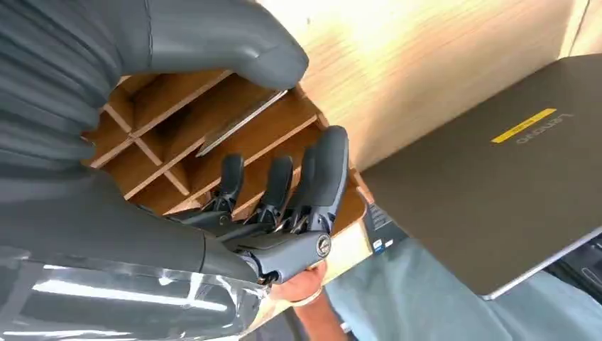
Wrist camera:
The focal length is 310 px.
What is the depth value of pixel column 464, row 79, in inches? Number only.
15.2

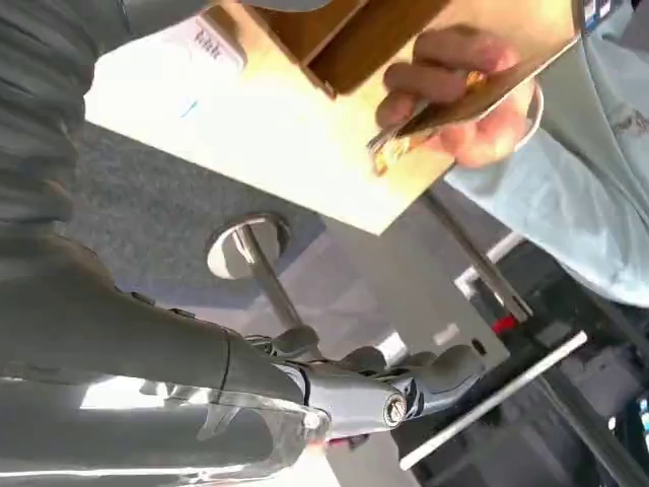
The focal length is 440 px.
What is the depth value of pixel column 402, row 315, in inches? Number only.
44.9

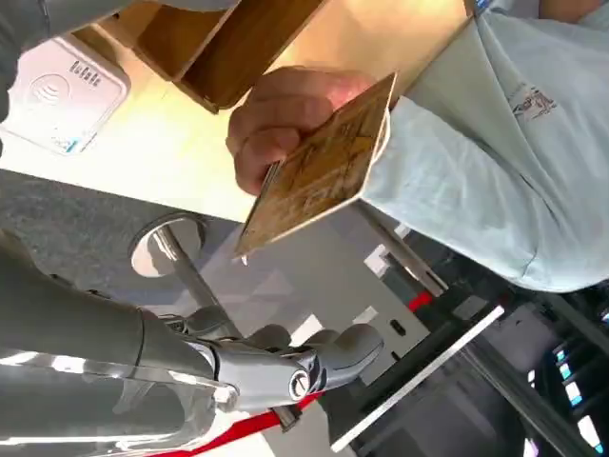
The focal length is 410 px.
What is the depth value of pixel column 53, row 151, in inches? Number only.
12.7

